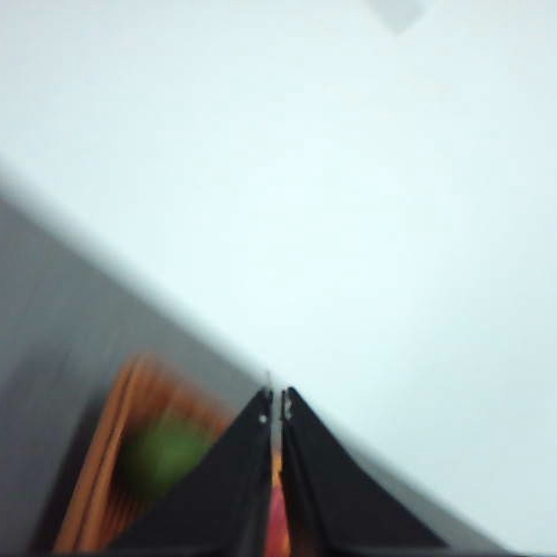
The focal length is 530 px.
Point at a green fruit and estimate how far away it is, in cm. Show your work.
Location: (159, 453)
Edge pixels: (125, 484), (191, 425)
Apparent size = sqrt((191 - 125)^2 + (484 - 425)^2) = 89 px
Physical size ≈ 5.8 cm
Depth = focal length * physical size / apparent size = 530 * 5.8 / 89 = 34.5 cm
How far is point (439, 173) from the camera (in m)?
0.73
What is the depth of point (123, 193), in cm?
69.5
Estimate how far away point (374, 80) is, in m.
0.69
